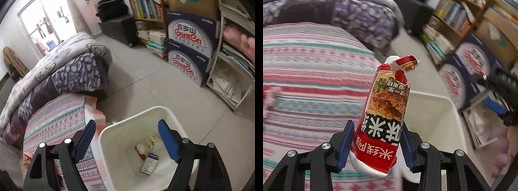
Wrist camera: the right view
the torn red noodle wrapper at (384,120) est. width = 3.6 cm
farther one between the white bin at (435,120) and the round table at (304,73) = The white bin
